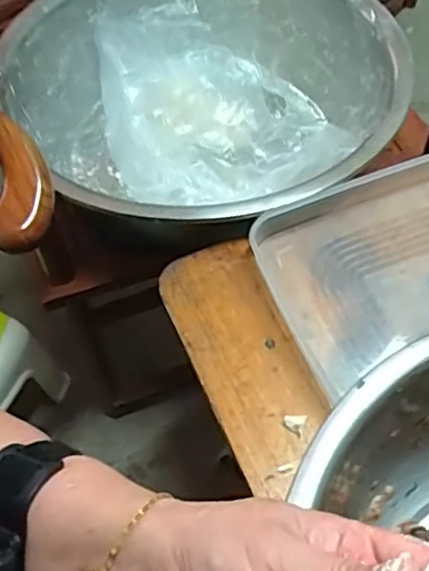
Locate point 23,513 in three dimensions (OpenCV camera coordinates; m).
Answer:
(-0.093, 0.112, 0.308)

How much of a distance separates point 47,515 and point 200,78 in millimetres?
667

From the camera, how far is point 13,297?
1.25 meters

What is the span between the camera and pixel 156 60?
2.861 feet

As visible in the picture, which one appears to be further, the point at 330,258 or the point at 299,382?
the point at 330,258

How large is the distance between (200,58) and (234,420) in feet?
1.83

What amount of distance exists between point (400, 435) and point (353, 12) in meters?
0.57

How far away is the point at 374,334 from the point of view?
0.58 metres

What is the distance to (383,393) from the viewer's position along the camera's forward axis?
1.353 ft

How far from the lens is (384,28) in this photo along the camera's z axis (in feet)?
2.48

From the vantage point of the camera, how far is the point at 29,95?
2.683 ft

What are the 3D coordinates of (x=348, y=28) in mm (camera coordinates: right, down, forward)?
(176, -338, 818)

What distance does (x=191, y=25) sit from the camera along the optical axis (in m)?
0.92

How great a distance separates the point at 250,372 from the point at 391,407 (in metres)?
0.15

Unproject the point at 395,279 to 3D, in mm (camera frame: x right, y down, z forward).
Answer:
(174, -6, 606)

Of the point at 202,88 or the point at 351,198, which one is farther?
the point at 202,88

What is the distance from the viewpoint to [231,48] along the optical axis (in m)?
0.92

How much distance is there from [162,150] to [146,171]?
0.04 meters

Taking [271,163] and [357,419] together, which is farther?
[271,163]

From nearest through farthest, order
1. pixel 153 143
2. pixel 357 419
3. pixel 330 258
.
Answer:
1. pixel 357 419
2. pixel 330 258
3. pixel 153 143

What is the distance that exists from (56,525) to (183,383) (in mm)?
789

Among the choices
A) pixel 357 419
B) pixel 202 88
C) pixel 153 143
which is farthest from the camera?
pixel 202 88

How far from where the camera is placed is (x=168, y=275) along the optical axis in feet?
2.04
